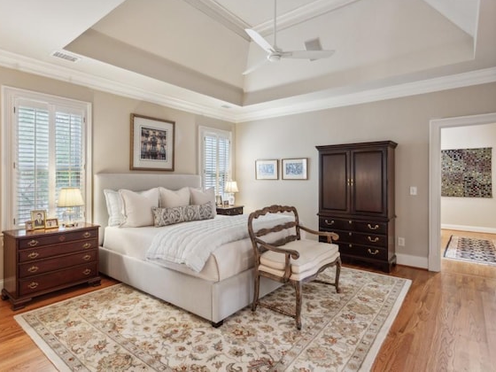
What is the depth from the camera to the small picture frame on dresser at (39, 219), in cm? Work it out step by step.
Opposite edges: (38, 209), (38, 229)
Actual span across the line of sight ≈ 23.3 cm
Span in pixels = 229 - 209 = 20 px
Focal length ≈ 300 px
Depth = focal length * actual span / span in pixels = 300 * 23.3 / 20 = 349.5 cm
